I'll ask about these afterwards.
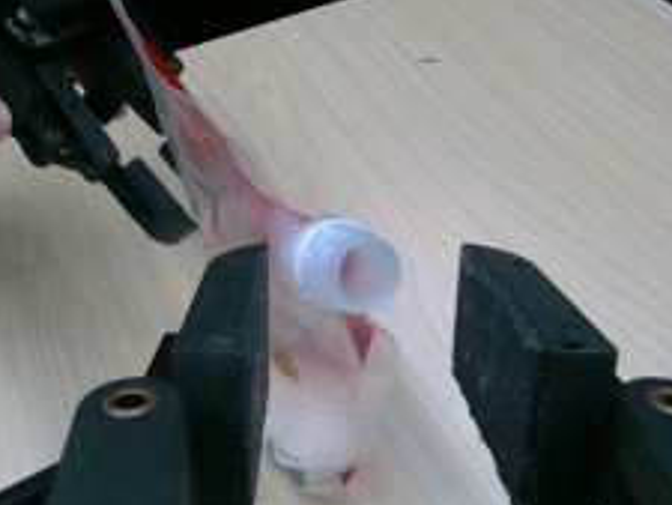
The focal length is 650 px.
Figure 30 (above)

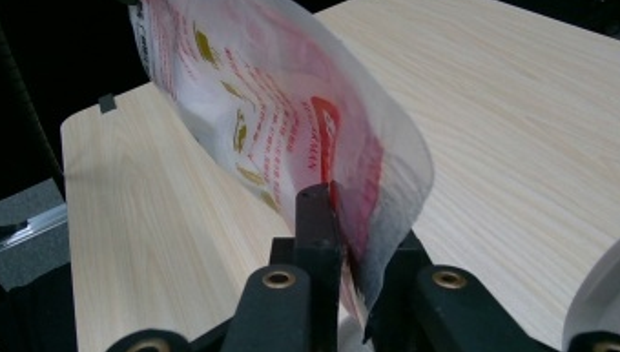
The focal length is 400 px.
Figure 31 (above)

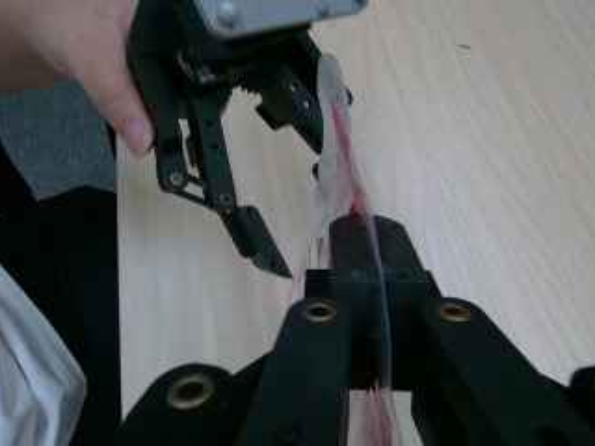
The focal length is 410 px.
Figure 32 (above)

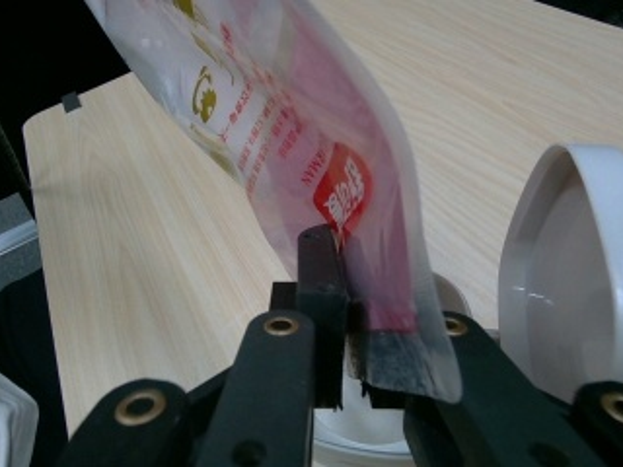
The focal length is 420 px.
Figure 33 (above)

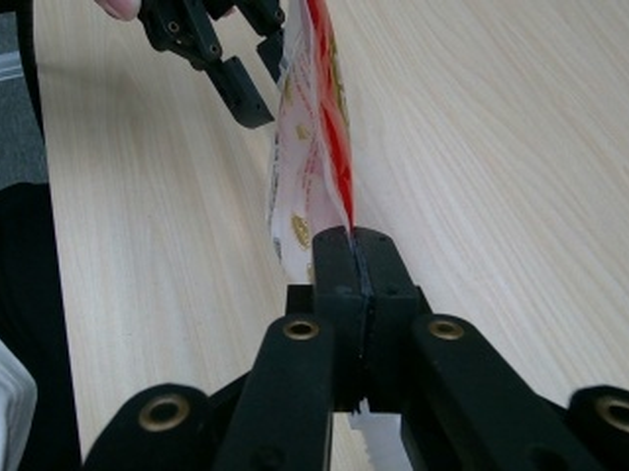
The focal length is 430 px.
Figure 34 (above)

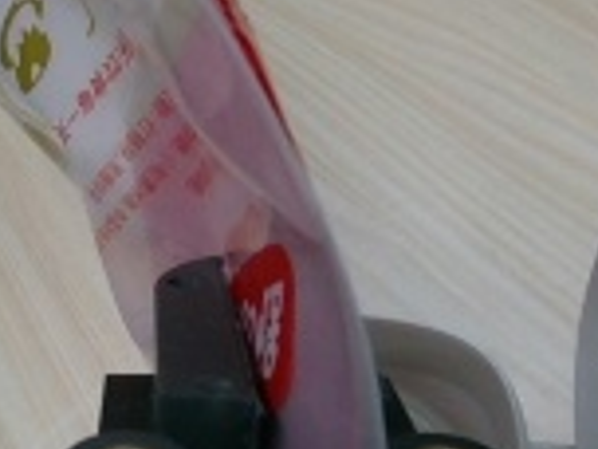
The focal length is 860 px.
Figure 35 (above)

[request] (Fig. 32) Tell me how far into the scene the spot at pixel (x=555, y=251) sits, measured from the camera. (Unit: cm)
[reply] ~34.2 cm
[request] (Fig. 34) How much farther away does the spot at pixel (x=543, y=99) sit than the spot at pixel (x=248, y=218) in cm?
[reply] ~5.6 cm
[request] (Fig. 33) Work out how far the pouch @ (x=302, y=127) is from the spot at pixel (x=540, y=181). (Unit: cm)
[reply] ~7.6 cm
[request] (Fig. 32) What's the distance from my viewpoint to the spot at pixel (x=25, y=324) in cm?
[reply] ~35.6 cm
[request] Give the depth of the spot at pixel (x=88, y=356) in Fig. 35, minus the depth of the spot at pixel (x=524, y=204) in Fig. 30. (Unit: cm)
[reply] -9.7 cm
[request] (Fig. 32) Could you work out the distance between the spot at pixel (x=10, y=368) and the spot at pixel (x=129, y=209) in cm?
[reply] ~14.9 cm
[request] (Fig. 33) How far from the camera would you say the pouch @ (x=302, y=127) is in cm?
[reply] ~9.6 cm
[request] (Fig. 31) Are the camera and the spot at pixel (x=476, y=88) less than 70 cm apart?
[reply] yes
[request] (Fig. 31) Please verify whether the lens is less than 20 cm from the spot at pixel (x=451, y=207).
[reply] no
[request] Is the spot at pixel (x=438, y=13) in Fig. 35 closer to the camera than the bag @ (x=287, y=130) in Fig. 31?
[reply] no
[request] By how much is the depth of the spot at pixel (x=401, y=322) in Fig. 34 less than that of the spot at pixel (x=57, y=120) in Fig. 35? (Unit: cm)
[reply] 7.9 cm
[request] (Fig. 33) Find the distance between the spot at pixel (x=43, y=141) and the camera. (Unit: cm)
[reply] ~49.2 cm
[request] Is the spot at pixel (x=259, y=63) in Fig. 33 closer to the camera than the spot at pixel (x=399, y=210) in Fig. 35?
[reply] yes
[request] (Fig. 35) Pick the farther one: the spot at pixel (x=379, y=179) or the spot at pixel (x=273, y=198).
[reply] the spot at pixel (x=379, y=179)
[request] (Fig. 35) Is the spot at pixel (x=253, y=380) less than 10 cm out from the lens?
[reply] yes
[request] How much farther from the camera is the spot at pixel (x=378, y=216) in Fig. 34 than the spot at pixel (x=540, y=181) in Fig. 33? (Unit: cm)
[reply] 18.9 cm
